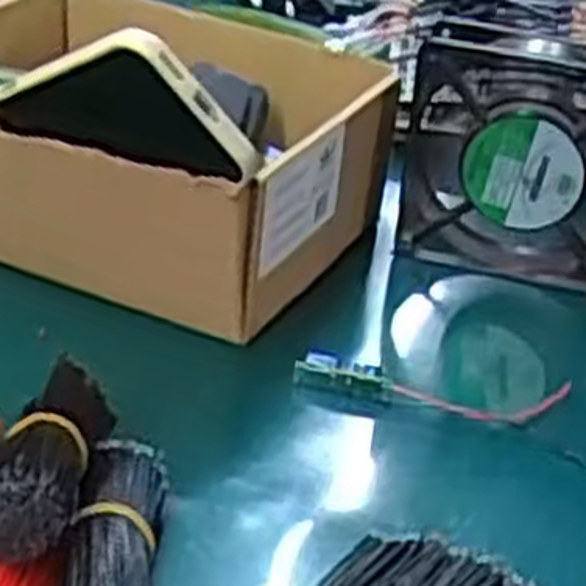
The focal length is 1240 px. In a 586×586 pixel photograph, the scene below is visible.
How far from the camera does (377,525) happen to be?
0.459 meters

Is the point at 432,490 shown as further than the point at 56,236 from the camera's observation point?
No

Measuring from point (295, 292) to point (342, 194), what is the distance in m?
0.055

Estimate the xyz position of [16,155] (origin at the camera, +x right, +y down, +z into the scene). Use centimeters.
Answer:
(-12.1, -6.1, 55.7)

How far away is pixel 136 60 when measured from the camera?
48.5 cm

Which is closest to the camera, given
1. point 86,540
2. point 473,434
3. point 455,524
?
point 86,540

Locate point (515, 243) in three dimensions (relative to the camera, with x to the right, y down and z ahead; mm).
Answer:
(116, -25, 645)

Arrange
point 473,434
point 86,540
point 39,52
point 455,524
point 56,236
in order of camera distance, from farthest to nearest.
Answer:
point 39,52
point 56,236
point 473,434
point 455,524
point 86,540

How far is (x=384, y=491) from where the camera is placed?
47.1 centimetres

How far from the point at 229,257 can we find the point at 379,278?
0.135 m

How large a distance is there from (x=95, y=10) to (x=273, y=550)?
14.40 inches

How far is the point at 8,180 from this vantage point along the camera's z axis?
1.872 ft

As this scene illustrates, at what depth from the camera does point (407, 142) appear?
752mm

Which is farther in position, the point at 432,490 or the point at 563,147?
the point at 563,147

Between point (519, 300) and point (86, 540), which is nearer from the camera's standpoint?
point (86, 540)

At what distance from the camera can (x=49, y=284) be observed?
598mm

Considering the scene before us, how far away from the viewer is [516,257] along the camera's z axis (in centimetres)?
64.3

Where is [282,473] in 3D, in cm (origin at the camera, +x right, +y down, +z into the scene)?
(-0.3, 6.9, 48.5)

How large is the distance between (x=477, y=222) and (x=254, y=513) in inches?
9.35

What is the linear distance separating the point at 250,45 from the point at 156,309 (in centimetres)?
17.1

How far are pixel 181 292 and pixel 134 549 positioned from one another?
177 mm

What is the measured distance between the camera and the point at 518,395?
64.9 cm

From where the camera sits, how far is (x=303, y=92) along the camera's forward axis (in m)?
0.675
